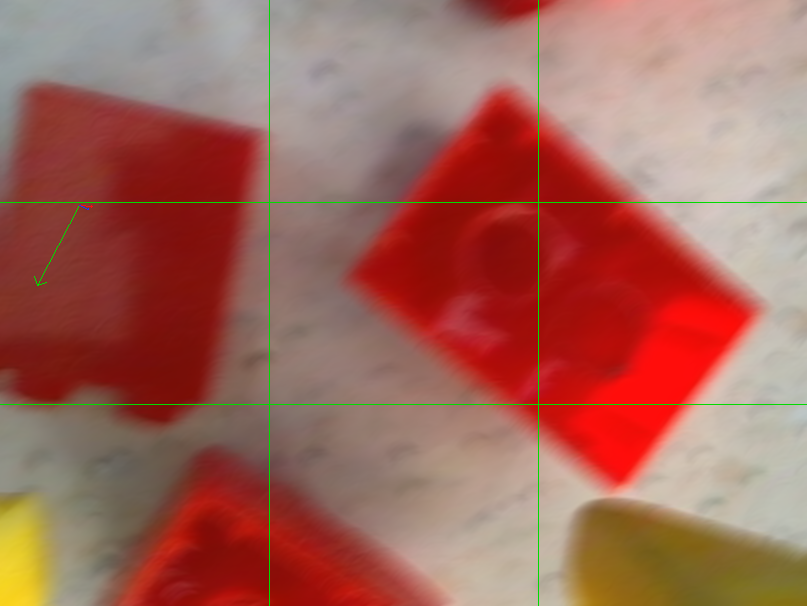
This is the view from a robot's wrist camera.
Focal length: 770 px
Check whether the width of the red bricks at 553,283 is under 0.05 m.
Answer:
yes
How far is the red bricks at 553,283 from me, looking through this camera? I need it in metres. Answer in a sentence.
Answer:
It's 0.106 m away.
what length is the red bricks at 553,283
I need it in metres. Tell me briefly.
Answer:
Looks like 0.047 m.
